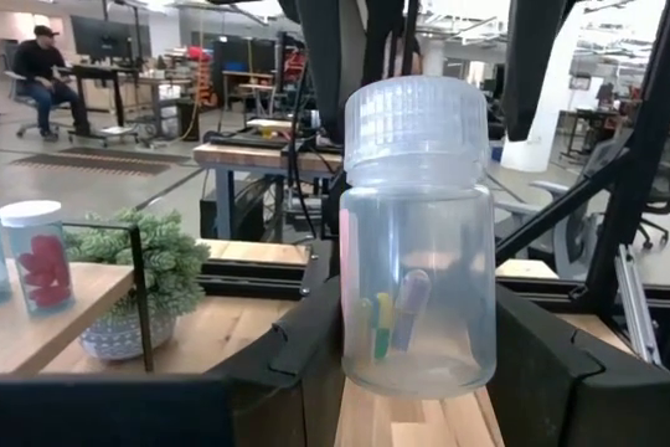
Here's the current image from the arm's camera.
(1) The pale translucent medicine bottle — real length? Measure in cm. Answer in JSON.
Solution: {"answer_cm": 6.4}
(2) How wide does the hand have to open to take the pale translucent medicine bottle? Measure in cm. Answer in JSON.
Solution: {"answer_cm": 3.3}
